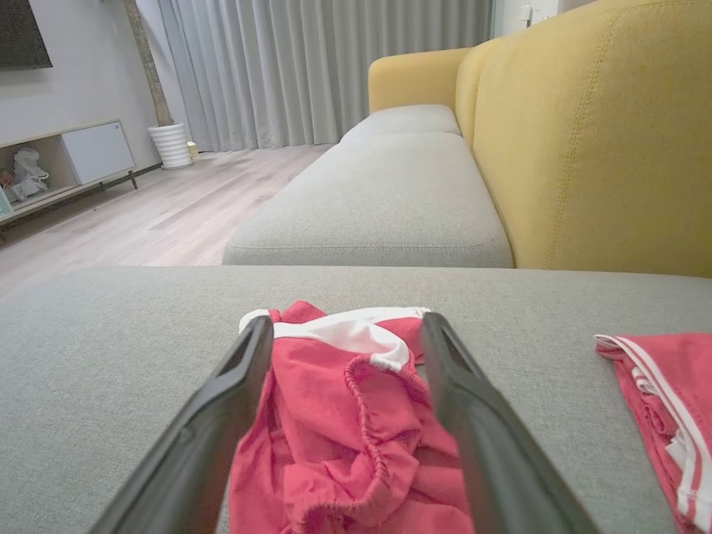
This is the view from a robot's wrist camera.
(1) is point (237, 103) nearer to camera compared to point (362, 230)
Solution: No.
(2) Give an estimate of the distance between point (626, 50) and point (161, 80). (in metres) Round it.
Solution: 4.1
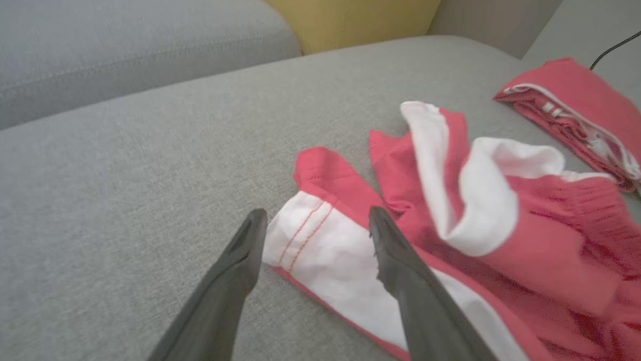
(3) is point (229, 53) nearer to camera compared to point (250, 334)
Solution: No.
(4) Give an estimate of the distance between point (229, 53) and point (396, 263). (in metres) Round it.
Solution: 0.4
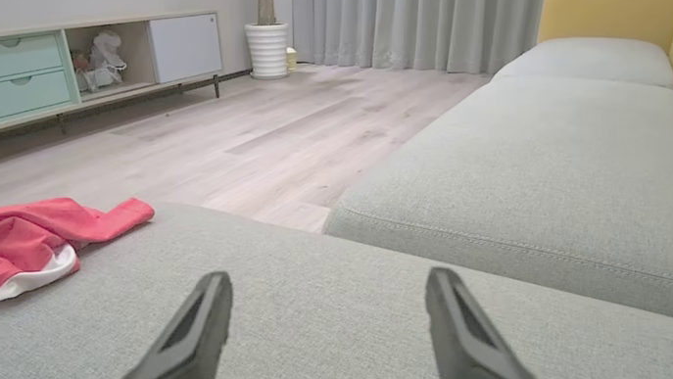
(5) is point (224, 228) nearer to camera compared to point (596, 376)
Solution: No.
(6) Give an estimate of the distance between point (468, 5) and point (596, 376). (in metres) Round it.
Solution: 3.7
